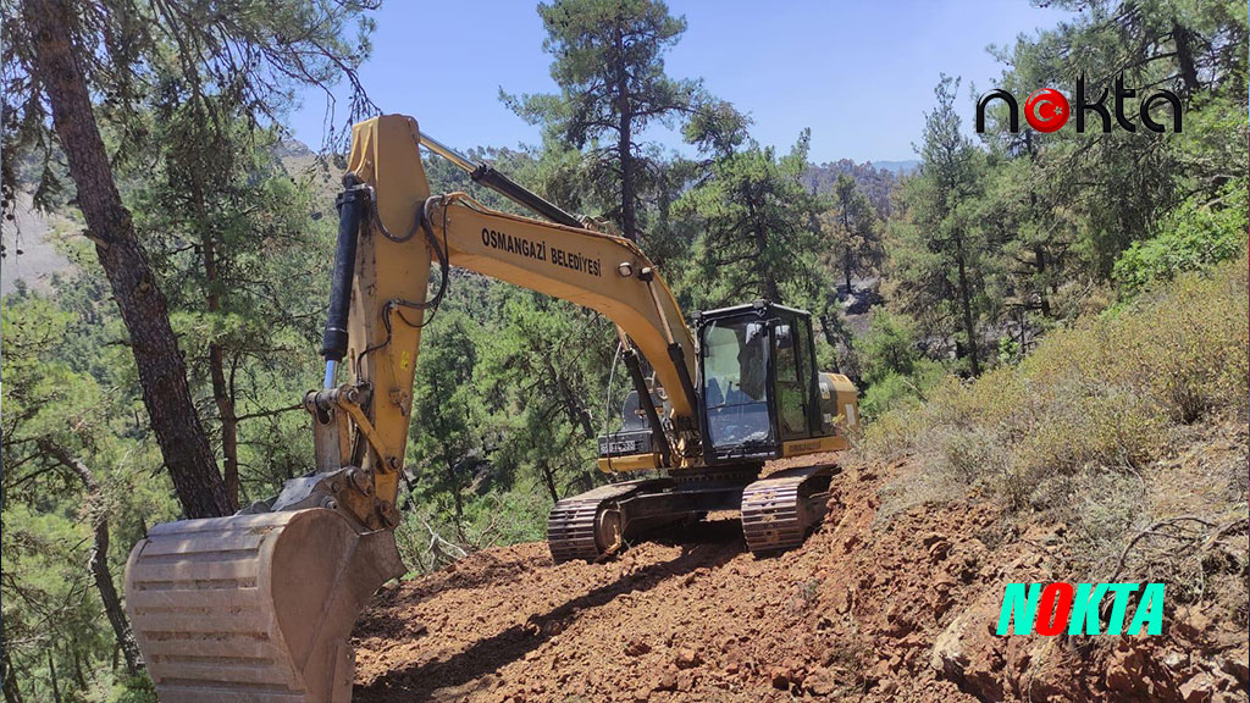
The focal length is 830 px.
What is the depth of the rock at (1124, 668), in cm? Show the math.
Opposite edges: (1121, 650), (1121, 694)
Real size ≈ 17.1 cm
Apparent size = 694 − 650 = 44 px
Depth = focal length × real size / apparent size = 830 × 17.1 / 44 = 322.6 cm
